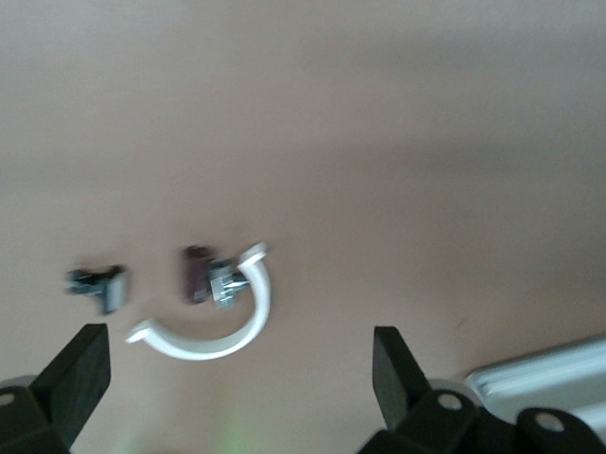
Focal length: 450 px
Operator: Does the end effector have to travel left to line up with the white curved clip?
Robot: Yes
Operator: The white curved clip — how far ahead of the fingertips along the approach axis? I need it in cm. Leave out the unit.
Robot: 36.4
